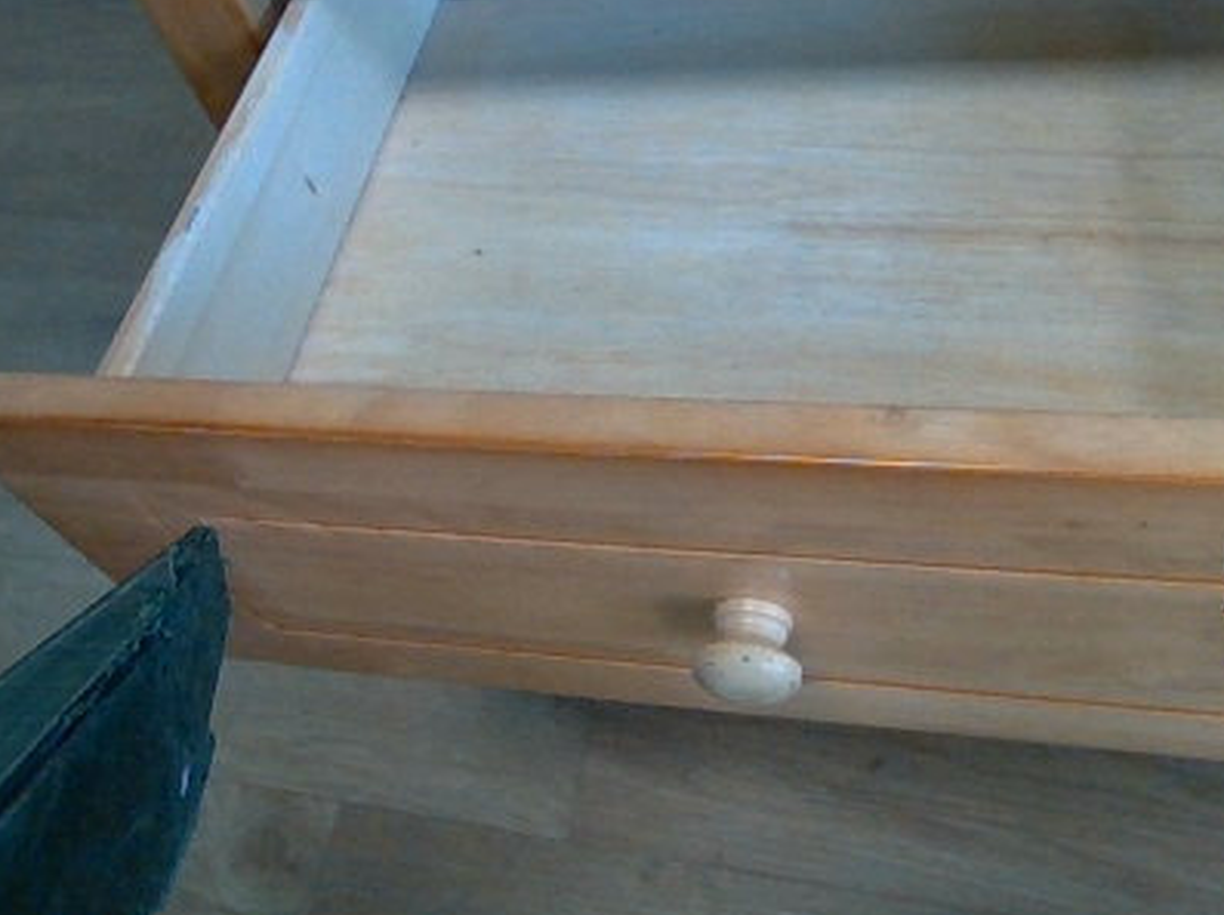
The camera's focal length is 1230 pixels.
How far should the jaws open to grab the round pale knob?

~0.019 metres

What's the distance to the round pale knob from the camera position?

~0.275 metres

Calculate the distance from the drawer at (889,257) to the round pale knob at (744,663).

~0.158 metres

